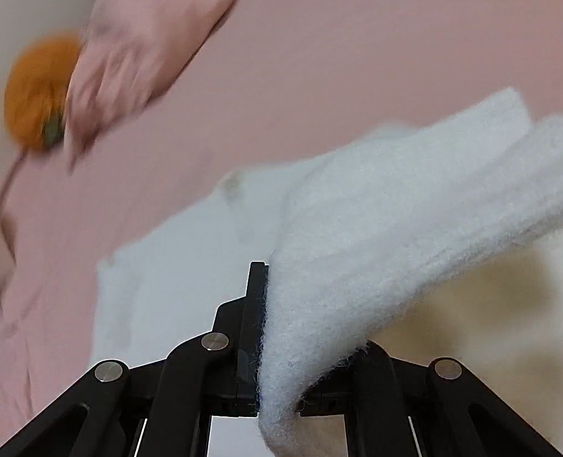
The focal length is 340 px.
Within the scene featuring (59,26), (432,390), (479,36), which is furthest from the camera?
(59,26)

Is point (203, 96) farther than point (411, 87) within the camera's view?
Yes

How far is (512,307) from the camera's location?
0.546 ft

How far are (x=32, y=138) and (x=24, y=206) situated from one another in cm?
17.1

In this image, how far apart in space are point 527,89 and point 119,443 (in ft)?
1.07

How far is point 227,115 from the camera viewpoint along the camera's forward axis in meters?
0.40

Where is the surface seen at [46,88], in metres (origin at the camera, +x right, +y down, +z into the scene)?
(-0.565, -0.318, 0.624)

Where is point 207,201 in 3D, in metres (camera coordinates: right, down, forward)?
(-0.074, -0.026, 0.336)

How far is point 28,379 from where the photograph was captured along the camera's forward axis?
376mm

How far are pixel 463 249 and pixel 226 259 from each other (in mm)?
242

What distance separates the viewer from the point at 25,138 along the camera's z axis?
0.65 metres

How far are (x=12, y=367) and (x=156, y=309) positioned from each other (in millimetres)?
396

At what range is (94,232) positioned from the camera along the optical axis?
446 mm

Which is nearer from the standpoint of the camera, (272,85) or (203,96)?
(272,85)

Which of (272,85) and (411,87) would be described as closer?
(411,87)

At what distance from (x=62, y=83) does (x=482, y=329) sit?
886 millimetres

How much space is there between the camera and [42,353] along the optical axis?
0.39 meters

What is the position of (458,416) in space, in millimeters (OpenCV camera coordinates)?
(36, 39, 55)

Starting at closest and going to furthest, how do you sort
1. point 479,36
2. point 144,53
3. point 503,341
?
point 503,341, point 479,36, point 144,53

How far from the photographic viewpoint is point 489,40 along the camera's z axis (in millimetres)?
248

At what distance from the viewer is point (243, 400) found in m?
0.07

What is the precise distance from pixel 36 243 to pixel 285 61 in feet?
1.85

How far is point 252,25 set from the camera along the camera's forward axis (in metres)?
0.48
